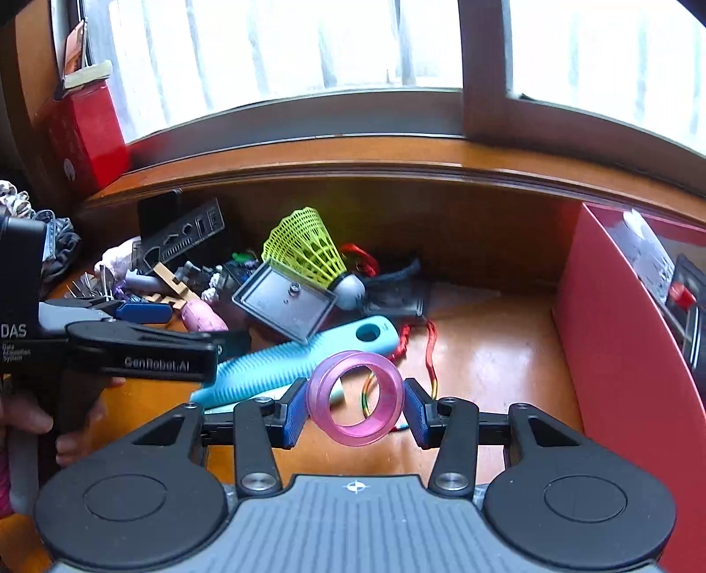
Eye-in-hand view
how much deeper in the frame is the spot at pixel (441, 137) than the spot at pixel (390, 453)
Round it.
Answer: 0.12 m.
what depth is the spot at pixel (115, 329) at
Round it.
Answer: 0.14 m.
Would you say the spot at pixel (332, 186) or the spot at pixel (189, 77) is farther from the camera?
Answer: The spot at pixel (189, 77).
